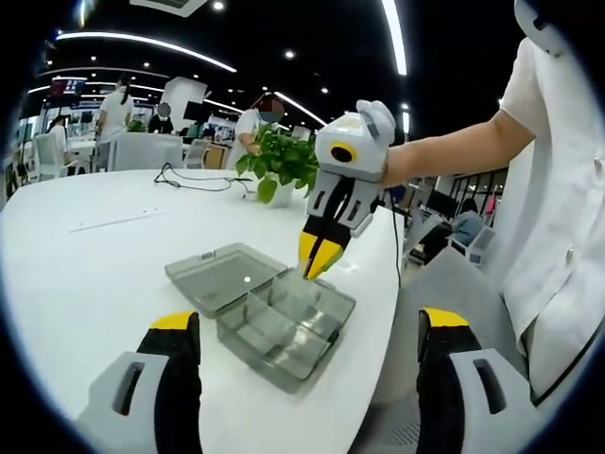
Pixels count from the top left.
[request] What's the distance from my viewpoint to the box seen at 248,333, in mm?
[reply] 214 millimetres
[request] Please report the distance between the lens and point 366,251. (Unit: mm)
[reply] 600 millimetres
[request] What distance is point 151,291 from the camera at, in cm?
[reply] 20.6 centimetres
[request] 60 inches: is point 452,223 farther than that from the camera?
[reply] yes
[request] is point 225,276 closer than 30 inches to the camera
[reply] yes
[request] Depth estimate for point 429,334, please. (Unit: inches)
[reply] 2.8 inches
